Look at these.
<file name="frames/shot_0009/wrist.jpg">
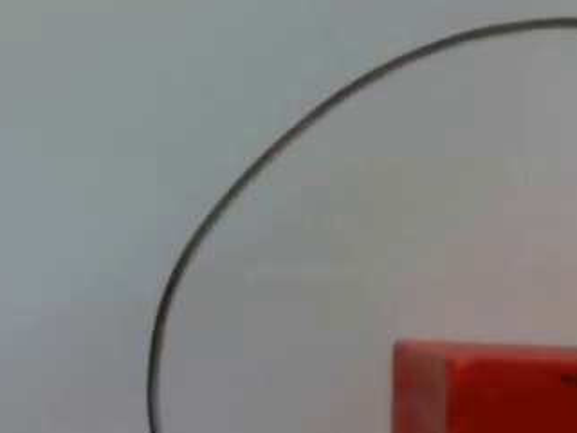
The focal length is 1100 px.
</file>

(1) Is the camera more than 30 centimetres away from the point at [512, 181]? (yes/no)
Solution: no
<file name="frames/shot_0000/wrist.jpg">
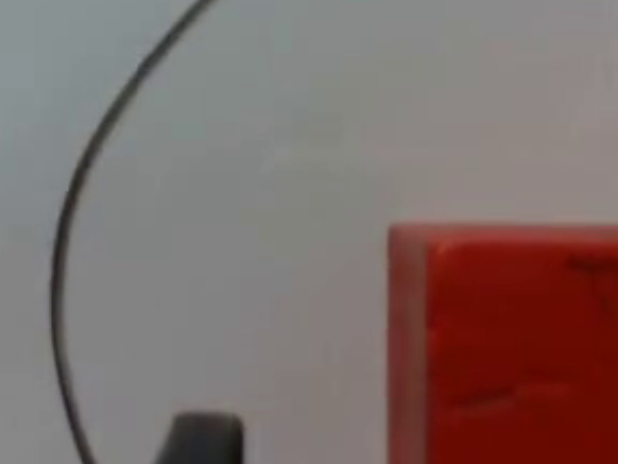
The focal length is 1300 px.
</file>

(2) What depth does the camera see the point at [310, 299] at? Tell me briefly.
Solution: Around 15.7 centimetres.
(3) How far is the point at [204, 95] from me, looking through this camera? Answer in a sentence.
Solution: I'd say 15.7 centimetres.
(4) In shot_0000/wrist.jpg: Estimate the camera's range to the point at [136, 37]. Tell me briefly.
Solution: Roughly 15.6 centimetres.
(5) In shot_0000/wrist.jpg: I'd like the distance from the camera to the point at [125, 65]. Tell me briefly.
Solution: Maybe 15.6 centimetres.
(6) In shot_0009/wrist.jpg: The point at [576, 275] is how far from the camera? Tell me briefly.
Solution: About 15.7 centimetres from the camera.
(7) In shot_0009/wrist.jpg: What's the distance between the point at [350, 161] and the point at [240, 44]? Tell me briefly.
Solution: approx 2.3 centimetres
